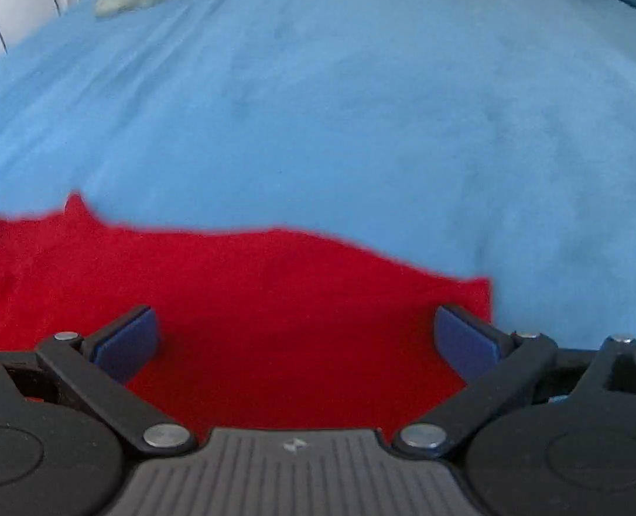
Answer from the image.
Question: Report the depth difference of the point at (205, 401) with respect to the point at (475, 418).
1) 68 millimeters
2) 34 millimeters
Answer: 1) 68 millimeters

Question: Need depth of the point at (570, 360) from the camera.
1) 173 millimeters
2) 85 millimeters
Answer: 2) 85 millimeters

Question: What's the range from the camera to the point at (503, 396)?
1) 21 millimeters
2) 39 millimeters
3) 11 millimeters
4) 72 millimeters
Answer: 4) 72 millimeters

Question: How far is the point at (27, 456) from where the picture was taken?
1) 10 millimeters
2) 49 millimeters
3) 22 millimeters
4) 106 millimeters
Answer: 2) 49 millimeters

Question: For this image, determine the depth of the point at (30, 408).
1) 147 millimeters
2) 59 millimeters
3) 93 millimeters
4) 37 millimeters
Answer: 2) 59 millimeters

